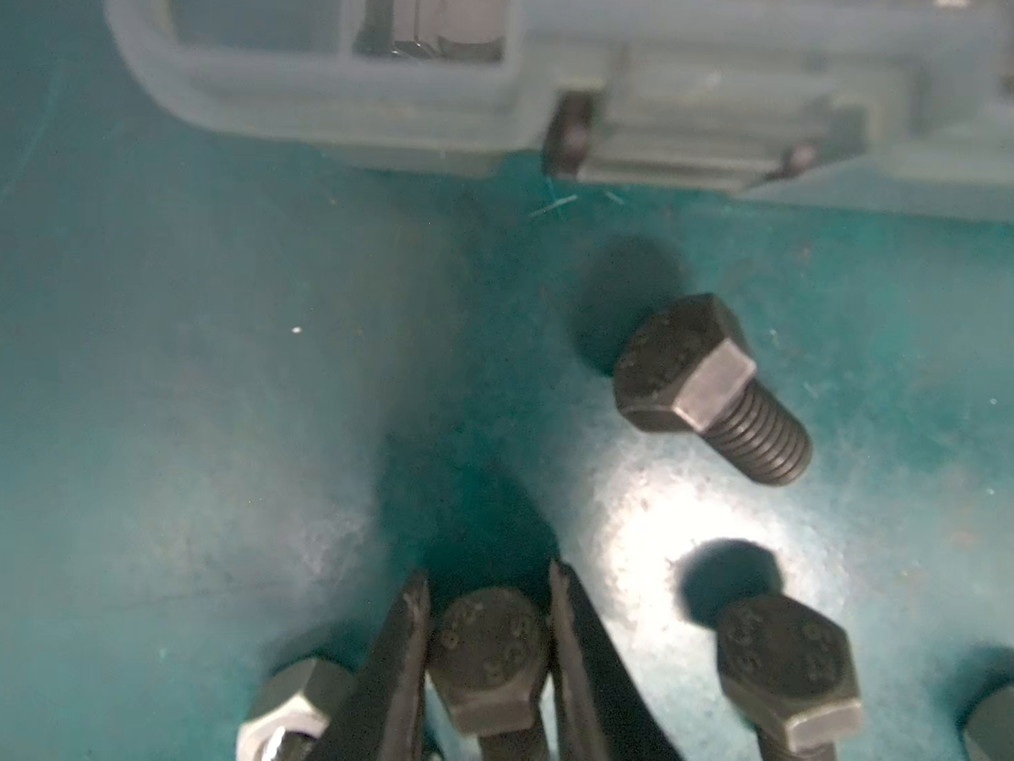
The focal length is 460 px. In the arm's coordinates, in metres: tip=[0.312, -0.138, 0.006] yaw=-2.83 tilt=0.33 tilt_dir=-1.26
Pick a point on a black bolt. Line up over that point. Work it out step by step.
Black bolt: pixel (490, 650)
Going straight down, the gripper lands at: (483, 603)
Error right in the image ≈ 0.002 m
Error up in the image ≈ -0.003 m
Image right, in the arm's axes = (cos(yaw), sin(yaw)) = (cos(-2.83), sin(-2.83)) = (-0.952, -0.307)
Image up, in the arm's axes = (-sin(yaw), cos(yaw)) = (0.307, -0.952)
Move = error right × image right + error up × image up = 0.002 × (-0.952, -0.307) + (-0.003) × (0.307, -0.952) = (-0.003, 0.002) m
Goal = tip + move = (0.312, -0.138) + (-0.003, 0.002) = (0.309, -0.136) m
Distance to move = √((-0.003)² + 0.002²) = 0.004 m
Already lined up (within 0.02 m)? 0.004 < 0.02, so yes
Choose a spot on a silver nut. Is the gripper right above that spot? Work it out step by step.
Silver nut: pixel (293, 708)
Going straight down, the gripper lands at: (483, 603)
Error right in the image ≈ -0.036 m
Error up in the image ≈ -0.015 m
Image right, in the arm's axes = (cos(yaw), sin(yaw)) = (cos(-2.83), sin(-2.83)) = (-0.952, -0.307)
Image up, in the arm's axes = (-sin(yaw), cos(yaw)) = (0.307, -0.952)
Move = error right × image right + error up × image up = -0.036 × (-0.952, -0.307) + (-0.015) × (0.307, -0.952) = (0.030, 0.025) m
Goal = tip + move = (0.312, -0.138) + (0.030, 0.025) = (0.342, -0.113) m
Distance to move = √(0.030² + 0.025²) = 0.039 m
Lined up (within 0.02 m)? 0.039 ≥ 0.02, so no
